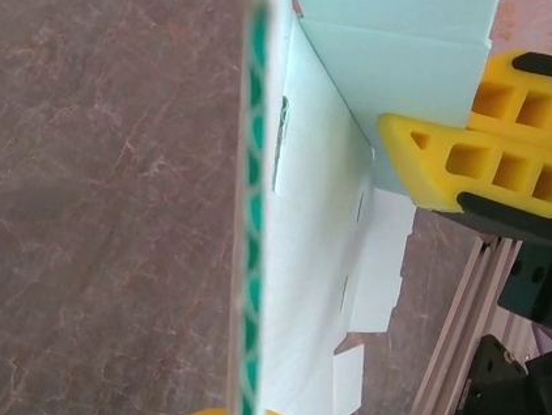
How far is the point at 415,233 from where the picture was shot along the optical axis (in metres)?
0.639

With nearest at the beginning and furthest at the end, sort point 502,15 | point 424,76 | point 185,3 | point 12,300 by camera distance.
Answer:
1. point 424,76
2. point 12,300
3. point 185,3
4. point 502,15

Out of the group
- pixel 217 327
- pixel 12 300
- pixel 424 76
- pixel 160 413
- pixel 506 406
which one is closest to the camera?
pixel 424 76

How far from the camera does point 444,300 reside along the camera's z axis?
23.88 inches

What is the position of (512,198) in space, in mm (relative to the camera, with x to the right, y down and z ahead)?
(69, -2, 159)

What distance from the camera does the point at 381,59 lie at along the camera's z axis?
0.450ft

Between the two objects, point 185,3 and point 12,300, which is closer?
point 12,300

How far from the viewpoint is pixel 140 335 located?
14.54 inches

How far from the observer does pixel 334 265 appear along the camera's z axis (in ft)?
0.634

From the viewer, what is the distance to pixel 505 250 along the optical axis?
73.3 cm

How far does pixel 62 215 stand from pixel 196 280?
0.393ft

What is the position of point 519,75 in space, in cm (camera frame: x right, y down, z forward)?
(7.2, -3.9, 16.2)

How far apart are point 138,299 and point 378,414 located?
9.68 inches

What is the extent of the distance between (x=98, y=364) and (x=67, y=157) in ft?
0.559

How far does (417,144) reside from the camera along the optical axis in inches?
6.73

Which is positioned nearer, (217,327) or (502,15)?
(217,327)

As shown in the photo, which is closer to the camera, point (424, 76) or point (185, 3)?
point (424, 76)

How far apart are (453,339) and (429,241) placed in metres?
0.125

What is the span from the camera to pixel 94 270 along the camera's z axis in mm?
374

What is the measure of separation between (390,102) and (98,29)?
421 mm

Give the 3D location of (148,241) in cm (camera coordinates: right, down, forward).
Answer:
(-10.5, 2.8, 41.4)

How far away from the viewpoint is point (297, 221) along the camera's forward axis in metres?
0.147

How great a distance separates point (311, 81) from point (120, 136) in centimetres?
34.5
